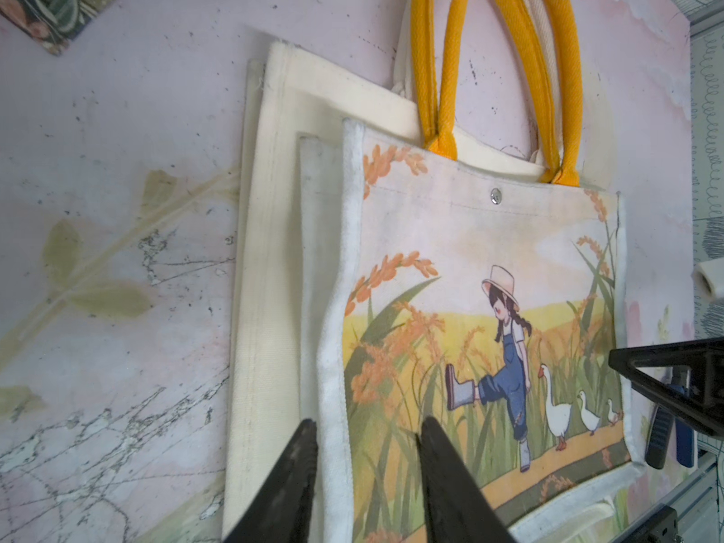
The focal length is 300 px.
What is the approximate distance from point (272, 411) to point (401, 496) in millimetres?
93

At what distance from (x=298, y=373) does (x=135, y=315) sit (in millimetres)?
85

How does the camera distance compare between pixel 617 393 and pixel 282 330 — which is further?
pixel 617 393

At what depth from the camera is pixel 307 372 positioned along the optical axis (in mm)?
167

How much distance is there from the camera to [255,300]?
170 millimetres

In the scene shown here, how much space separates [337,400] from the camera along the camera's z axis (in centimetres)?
15.6

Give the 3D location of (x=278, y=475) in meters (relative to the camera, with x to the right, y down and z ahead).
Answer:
(-0.019, 0.045, 0.073)

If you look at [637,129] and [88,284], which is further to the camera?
[637,129]

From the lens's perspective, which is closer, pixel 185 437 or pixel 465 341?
pixel 185 437

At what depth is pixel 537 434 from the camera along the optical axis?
0.251 metres

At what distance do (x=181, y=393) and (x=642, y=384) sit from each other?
34.0 centimetres

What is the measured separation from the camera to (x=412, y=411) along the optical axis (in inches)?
7.55

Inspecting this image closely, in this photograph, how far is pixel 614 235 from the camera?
31.8 centimetres

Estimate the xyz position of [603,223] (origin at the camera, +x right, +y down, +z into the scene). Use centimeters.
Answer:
(24.8, -4.6, 30.6)

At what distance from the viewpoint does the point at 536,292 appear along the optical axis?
0.829 feet

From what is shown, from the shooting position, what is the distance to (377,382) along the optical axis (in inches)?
7.11

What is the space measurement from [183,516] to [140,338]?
0.087m

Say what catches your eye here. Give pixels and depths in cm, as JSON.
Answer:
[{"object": "plain cream bags", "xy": [265, 235], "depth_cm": 17.2}]
